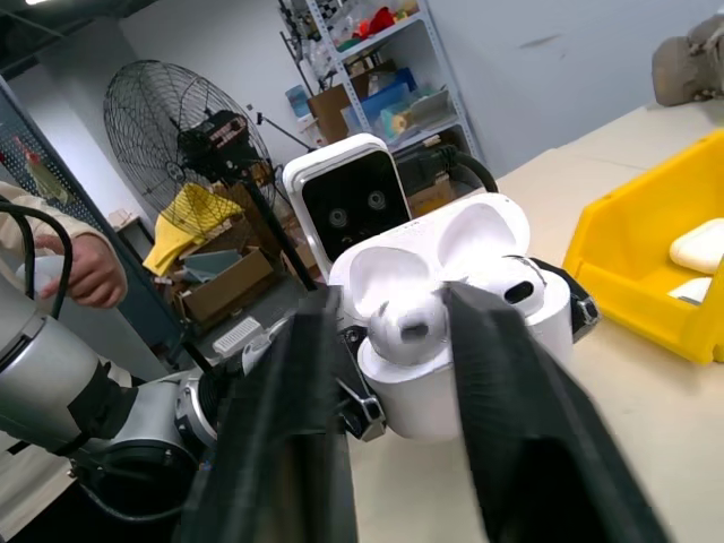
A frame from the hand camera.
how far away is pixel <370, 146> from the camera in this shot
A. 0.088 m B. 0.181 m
B
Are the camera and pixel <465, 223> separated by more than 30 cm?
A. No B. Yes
A
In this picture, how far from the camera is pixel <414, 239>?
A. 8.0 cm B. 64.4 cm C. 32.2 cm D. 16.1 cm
D
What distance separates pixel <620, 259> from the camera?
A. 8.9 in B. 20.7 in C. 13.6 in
C
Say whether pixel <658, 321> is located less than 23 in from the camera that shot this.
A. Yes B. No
A
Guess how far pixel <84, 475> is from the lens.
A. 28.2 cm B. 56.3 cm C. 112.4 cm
A
